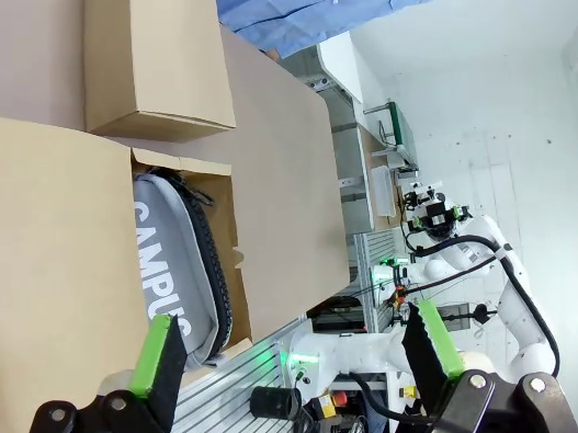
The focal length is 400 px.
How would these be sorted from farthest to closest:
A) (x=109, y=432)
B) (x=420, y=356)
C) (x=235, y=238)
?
(x=235, y=238)
(x=420, y=356)
(x=109, y=432)

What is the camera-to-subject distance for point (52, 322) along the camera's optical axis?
222mm

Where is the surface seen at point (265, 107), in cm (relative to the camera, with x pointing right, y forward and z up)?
(-4.9, 83.5, 23.4)

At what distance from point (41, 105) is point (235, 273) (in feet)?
1.044

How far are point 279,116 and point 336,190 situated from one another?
0.376 meters

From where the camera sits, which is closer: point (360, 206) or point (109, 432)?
point (109, 432)

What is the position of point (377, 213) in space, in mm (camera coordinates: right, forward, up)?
(545, 2399, 20)

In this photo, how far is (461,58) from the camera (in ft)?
11.370

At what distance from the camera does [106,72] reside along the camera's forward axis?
1.239ft

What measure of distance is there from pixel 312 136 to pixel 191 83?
0.659m

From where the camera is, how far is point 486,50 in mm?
3299

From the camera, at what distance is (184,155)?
1.842 ft

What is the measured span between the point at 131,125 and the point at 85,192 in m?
0.155

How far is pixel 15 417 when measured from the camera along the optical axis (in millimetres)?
170

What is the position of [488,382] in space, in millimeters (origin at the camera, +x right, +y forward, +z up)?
(51, 86, -42)

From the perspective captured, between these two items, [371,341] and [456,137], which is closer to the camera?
[371,341]

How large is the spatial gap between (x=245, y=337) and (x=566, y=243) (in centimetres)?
397.7

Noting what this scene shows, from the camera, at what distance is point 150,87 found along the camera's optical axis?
38.3cm

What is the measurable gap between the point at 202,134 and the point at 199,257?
0.197 metres

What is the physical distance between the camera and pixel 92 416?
8.7 cm

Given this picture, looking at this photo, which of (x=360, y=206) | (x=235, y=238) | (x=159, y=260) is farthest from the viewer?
(x=360, y=206)

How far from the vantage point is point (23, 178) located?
21.8 centimetres

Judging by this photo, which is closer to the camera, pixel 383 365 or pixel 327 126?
pixel 383 365
